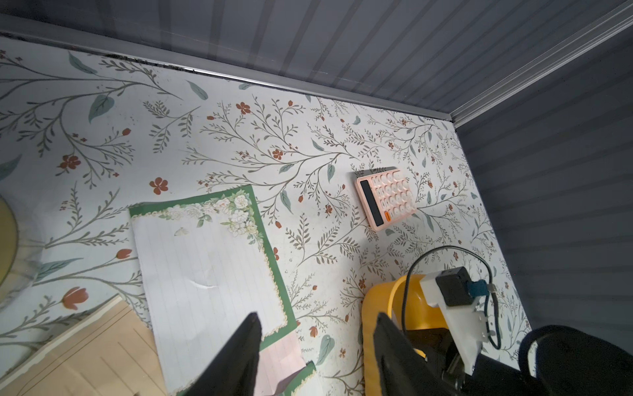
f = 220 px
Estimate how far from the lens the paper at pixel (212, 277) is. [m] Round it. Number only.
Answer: 0.23
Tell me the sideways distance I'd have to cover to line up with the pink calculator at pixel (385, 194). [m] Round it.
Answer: right 0.12
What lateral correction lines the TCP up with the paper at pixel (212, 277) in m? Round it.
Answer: left 0.11
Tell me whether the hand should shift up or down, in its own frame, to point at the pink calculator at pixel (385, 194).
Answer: down
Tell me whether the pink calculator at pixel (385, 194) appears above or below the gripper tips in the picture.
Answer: above
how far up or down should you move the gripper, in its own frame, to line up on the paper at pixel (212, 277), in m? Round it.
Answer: down 0.09
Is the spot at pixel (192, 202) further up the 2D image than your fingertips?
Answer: yes
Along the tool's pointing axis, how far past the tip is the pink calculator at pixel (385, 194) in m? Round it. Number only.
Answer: 0.29
